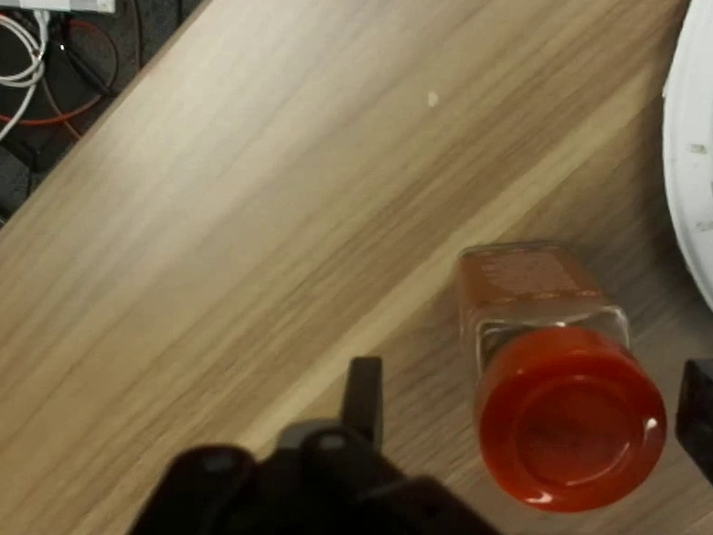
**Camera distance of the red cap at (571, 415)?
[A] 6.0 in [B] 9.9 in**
[A] 6.0 in

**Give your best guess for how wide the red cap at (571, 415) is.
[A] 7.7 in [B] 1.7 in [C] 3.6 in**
[B] 1.7 in

